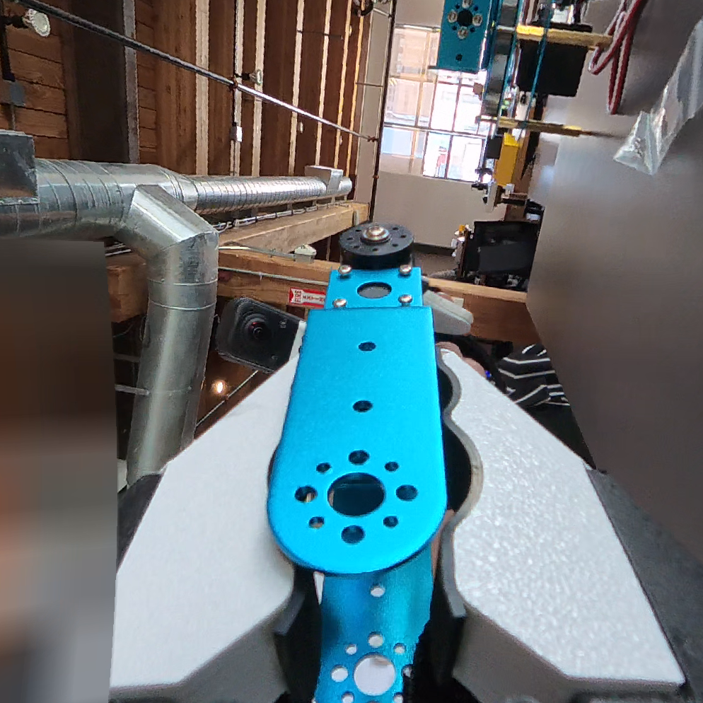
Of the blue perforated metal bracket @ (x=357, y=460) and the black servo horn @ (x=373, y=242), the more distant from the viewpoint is the black servo horn.
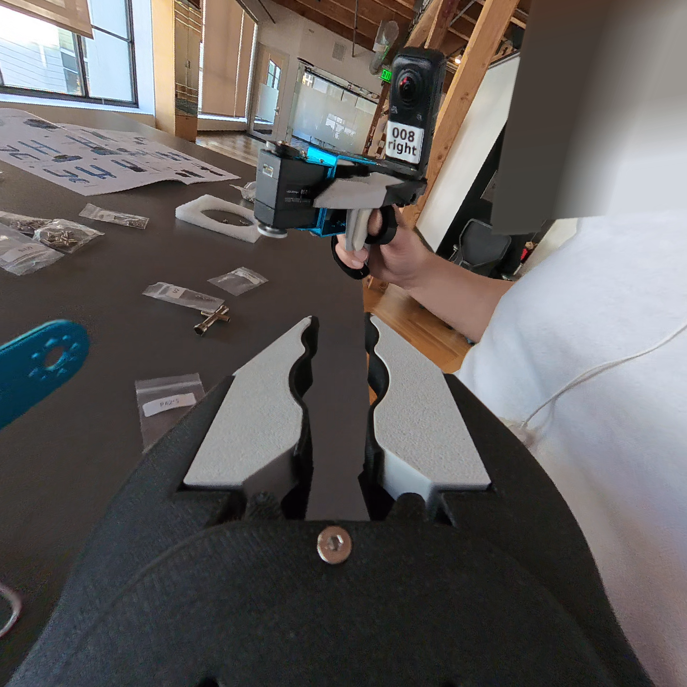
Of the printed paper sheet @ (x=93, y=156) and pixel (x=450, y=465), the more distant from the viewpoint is the printed paper sheet @ (x=93, y=156).
